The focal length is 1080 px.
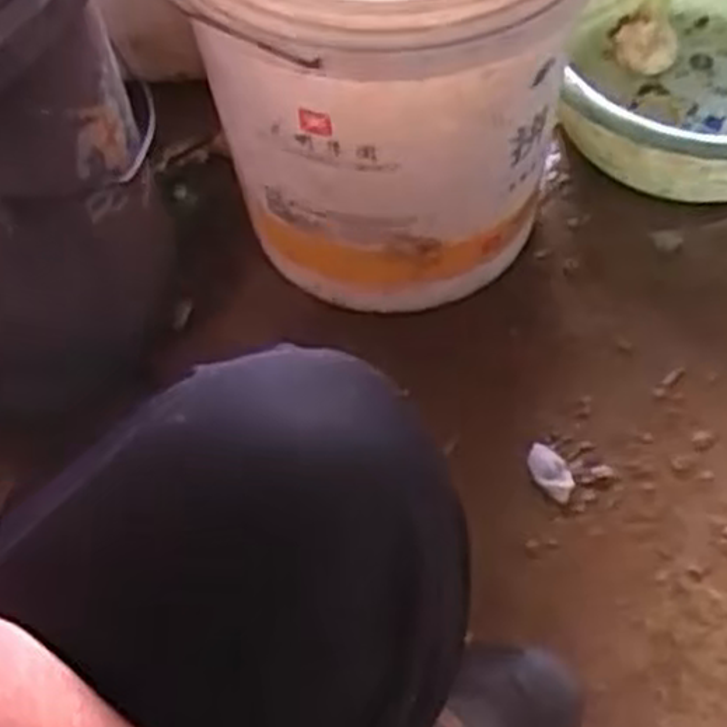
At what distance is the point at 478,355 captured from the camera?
91.6 cm

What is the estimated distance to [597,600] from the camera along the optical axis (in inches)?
31.39

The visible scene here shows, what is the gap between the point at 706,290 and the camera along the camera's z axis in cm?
94.4

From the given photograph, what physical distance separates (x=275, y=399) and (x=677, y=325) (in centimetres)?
63.4

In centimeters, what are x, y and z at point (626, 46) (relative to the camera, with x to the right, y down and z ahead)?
(26.8, -32.3, 106.6)

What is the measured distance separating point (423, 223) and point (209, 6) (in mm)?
243

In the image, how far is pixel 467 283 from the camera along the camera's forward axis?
36.77 inches

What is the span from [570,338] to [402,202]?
215mm

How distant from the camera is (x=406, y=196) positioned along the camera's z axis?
0.796 m

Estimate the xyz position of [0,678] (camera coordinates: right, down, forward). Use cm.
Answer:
(-11.2, 9.8, 35.5)

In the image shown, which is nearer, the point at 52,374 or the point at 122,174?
the point at 122,174

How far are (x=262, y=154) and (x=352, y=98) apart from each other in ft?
0.459

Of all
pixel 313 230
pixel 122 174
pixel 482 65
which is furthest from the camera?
pixel 313 230

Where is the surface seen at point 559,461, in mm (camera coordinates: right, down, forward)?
(157, 77, 851)

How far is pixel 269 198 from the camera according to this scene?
0.858 metres

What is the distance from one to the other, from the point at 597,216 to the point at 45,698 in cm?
74.0

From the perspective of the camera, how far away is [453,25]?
2.096 feet

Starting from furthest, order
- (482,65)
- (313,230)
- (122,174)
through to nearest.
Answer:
(313,230)
(122,174)
(482,65)

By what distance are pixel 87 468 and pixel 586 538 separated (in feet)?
1.738

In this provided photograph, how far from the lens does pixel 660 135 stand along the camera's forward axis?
90.2 cm

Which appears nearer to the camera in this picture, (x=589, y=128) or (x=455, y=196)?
(x=455, y=196)

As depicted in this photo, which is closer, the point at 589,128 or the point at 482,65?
the point at 482,65

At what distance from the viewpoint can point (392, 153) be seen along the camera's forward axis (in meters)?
0.743
